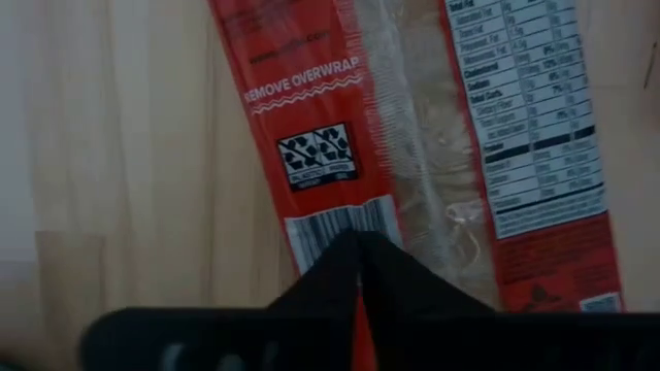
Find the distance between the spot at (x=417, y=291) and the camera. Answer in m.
0.065 m
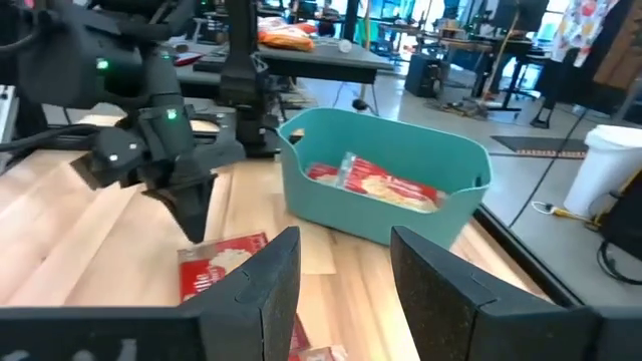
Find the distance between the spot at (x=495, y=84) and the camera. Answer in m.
3.979 m
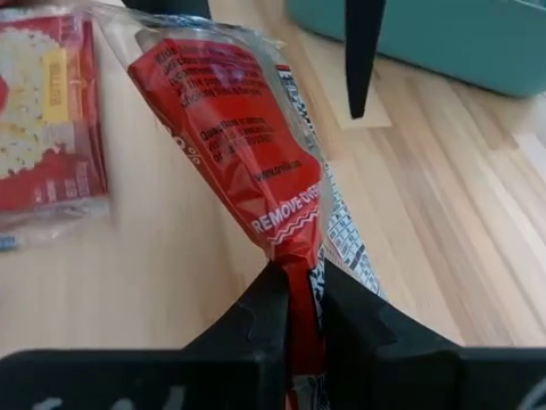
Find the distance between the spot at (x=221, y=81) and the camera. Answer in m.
0.089 m
